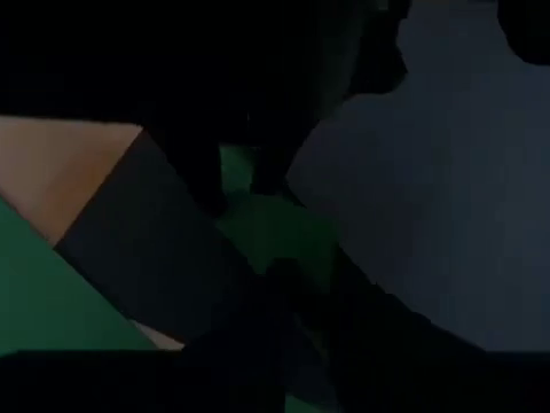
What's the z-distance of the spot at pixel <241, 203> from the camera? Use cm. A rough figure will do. 13
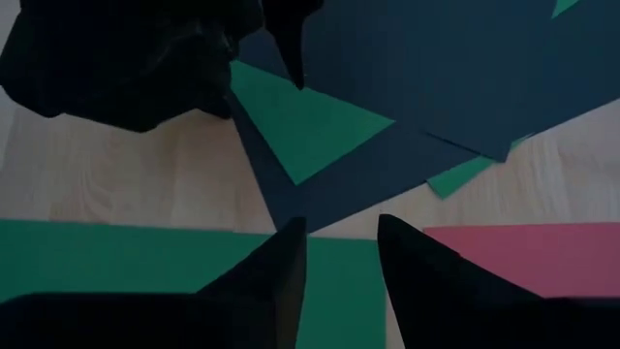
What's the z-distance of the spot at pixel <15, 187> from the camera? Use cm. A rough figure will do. 22
